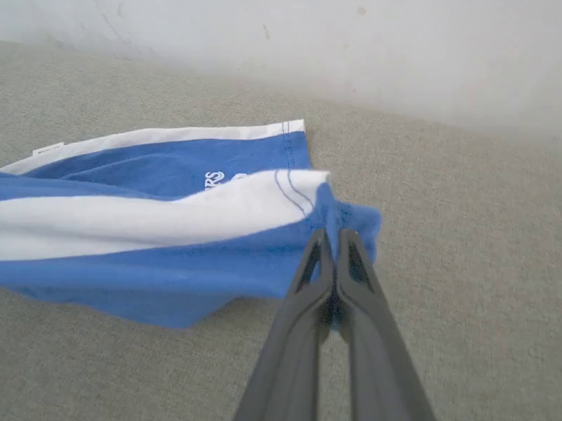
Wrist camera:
Q1. Does the spot at [263, 323] or the spot at [375, 144] sit farther from the camera?
1: the spot at [375, 144]
2: the spot at [263, 323]
A1. 1

Q2. Say how far the spot at [338, 92] is from the spot at [263, 323].
1: 10.4 cm
2: 19.3 cm
3: 35.7 cm
A2. 3

Q3. For this image, is the camera closer to the spot at [396, 231] or not, when compared with the spot at [253, 130]?
1: Yes
2: No
A3. 1

Q4. What's the z-distance of the spot at [111, 94] from the camera?
1: 39.6 cm
2: 16.3 cm
3: 25.4 cm
A4. 1

Q5. Which lies at a shorter distance from the camera: the spot at [338, 92] or the spot at [395, 142]?
1: the spot at [338, 92]
2: the spot at [395, 142]
A5. 2

Q6. Distance between the spot at [111, 94] and the spot at [396, 231] please
1: 33.2 cm
2: 68.0 cm
A6. 1

Q7. How far are the spot at [375, 144] and the spot at [253, 130] from each other?
1: 3.6 cm
2: 11.5 cm
3: 2.0 cm
4: 6.4 cm
A7. 2

